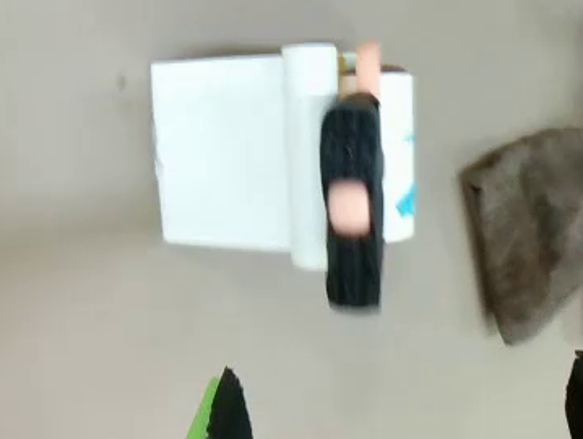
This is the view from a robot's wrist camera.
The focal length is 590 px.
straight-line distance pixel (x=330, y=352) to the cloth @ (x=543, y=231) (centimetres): 21.5
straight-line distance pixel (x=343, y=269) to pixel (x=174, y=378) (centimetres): 18.6
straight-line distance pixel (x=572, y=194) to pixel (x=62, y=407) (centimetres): 43.3
